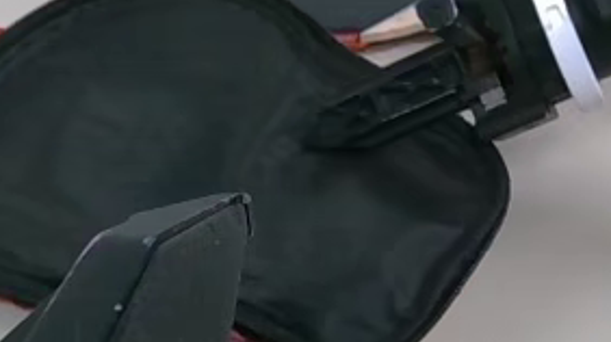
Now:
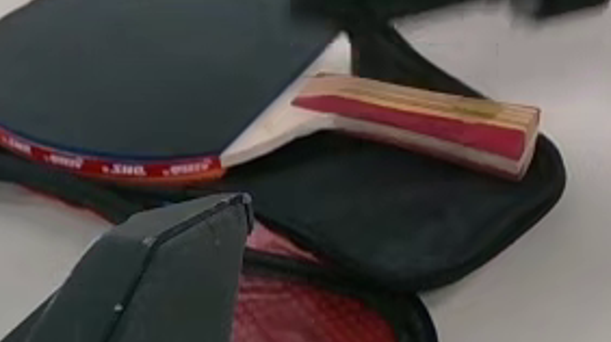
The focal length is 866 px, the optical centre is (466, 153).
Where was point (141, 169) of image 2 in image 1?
hidden
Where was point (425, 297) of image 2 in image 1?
out of view
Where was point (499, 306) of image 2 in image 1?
out of view
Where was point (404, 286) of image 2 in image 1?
out of view
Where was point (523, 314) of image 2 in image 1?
out of view
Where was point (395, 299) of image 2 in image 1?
out of view
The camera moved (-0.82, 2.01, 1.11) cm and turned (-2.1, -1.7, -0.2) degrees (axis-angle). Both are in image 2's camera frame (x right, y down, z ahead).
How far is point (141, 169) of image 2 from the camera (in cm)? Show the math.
Match in image 1: hidden, so can't triangulate
Depth ≈ 32.3 cm
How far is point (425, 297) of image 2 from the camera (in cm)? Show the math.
Match in image 1: out of view, so can't triangulate
Depth ≈ 30.1 cm
